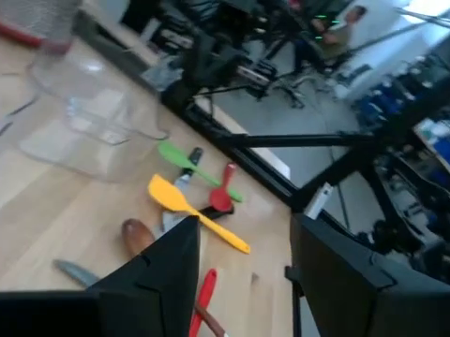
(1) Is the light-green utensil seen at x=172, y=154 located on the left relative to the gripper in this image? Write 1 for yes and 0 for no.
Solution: 1
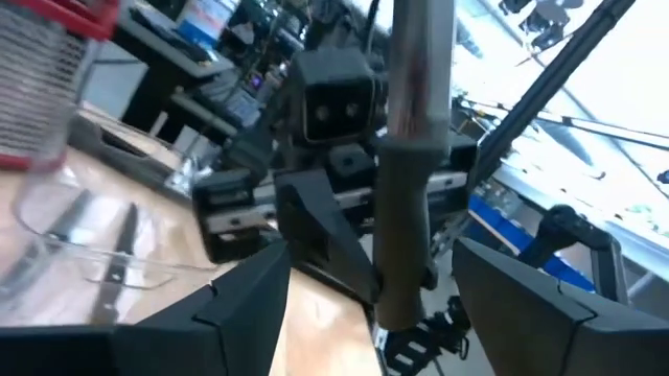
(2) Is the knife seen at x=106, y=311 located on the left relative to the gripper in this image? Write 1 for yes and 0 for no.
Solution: 1
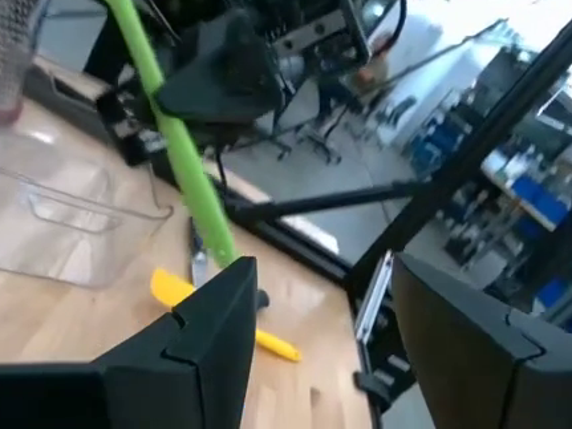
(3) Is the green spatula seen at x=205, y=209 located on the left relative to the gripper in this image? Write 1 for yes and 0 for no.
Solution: 1
